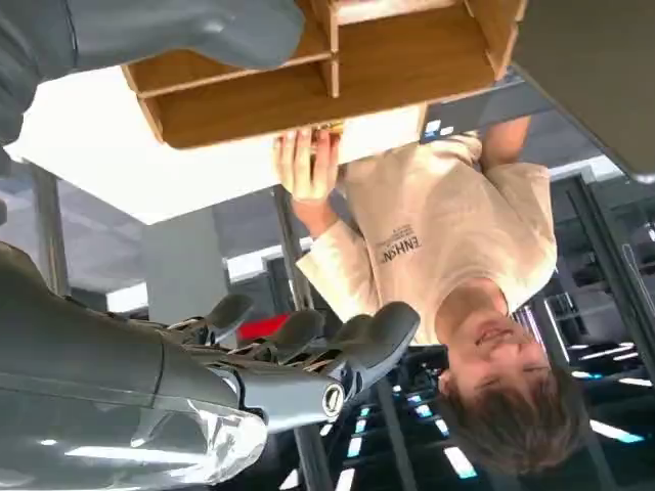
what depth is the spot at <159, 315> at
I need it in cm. Around 109 cm.
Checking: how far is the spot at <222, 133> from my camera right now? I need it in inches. Around 10 in.
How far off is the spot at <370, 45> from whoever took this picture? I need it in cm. Around 27 cm.
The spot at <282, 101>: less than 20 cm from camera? No.
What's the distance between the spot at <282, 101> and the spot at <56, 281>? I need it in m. Around 1.45 m.
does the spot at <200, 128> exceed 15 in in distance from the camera No.
